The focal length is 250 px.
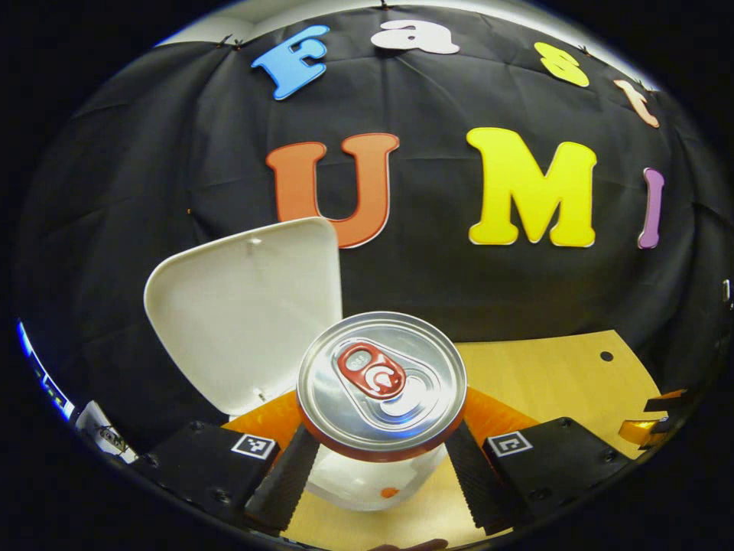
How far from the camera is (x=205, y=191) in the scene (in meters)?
0.52

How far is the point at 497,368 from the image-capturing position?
1.635ft

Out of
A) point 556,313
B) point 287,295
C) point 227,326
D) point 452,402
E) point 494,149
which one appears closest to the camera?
point 452,402

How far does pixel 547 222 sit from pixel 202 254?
0.58 meters

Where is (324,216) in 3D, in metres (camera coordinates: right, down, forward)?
(-0.091, -0.143, 0.502)

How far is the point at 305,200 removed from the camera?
49.7 centimetres

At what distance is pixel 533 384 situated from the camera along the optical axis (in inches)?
16.54

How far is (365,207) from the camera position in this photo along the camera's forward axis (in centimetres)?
48.2

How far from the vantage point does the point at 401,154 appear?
43.1 cm

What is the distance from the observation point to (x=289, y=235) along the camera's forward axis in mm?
186

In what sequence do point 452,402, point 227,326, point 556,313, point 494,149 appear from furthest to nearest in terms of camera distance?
point 556,313
point 494,149
point 227,326
point 452,402

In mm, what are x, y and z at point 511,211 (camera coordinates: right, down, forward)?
(295, -153, 425)

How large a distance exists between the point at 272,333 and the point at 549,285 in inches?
22.81

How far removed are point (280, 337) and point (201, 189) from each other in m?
0.58

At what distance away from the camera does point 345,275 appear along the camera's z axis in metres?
0.54

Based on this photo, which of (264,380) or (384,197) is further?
(384,197)

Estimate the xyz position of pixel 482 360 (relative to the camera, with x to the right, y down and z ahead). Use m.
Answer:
(0.288, 0.245, 0.535)

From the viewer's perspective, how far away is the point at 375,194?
46.9 centimetres

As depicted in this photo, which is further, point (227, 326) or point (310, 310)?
point (310, 310)

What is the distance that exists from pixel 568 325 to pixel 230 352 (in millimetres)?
741

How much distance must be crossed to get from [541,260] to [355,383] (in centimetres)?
53.6

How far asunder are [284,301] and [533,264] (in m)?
0.51

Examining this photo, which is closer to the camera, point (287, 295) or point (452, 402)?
point (452, 402)
